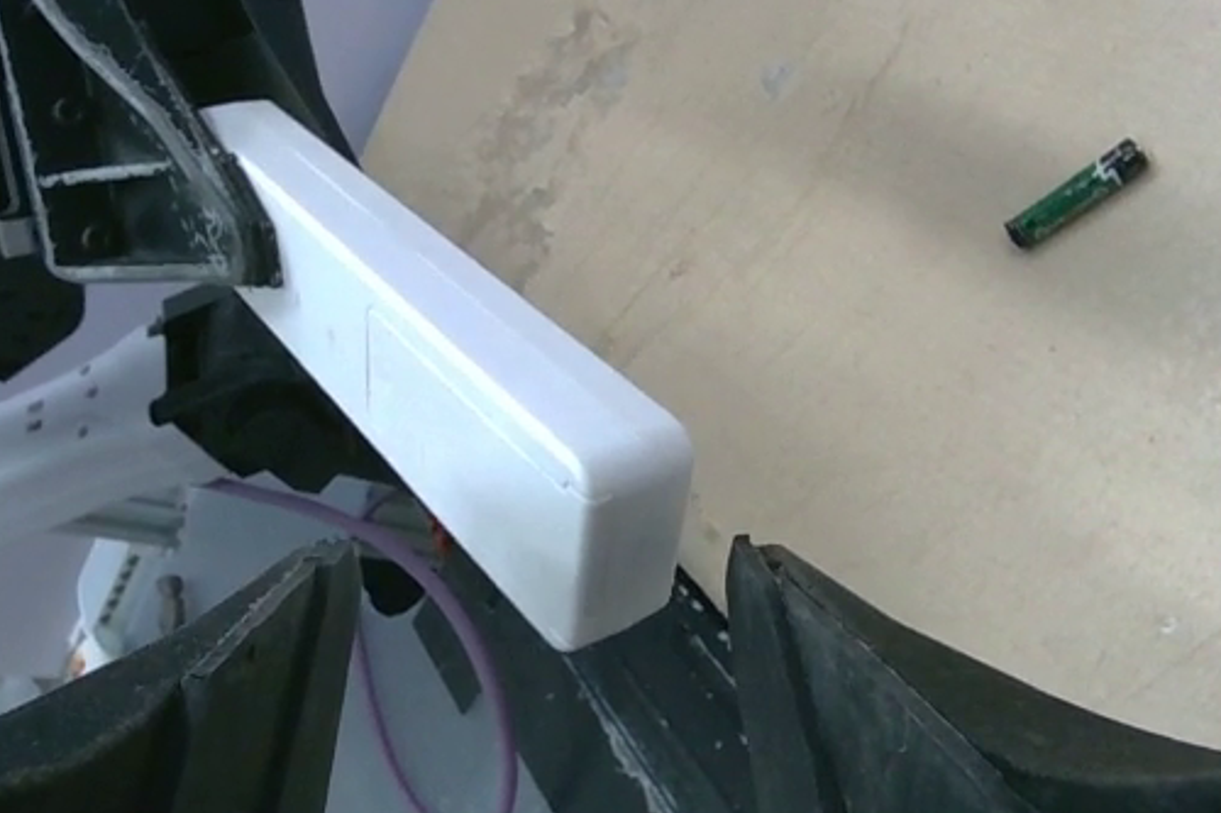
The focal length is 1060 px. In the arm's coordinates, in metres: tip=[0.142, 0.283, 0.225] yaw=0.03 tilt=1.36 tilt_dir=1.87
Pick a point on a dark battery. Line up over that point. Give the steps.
Dark battery: at (1075, 194)
Where the gripper would land: (540, 543)
Error right in the image: about 0.005 m
Error up in the image: about 0.137 m
Image right, in the arm's axes = (cos(yaw), sin(yaw)) = (cos(0.03), sin(0.03)) = (1.000, 0.030)
Image up, in the arm's axes = (-sin(yaw), cos(yaw)) = (-0.030, 1.000)
Move = error right * image right + error up * image up = 0.005 * (1.000, 0.030) + 0.137 * (-0.030, 1.000) = (0.001, 0.137) m
New position = tip + move = (0.142, 0.283) + (0.001, 0.137) = (0.143, 0.420) m
Length of the move = sqrt(0.001^2 + 0.137^2) = 0.137 m
Lined up before moving (within 0.02 m)? 0.137 >= 0.02, so no
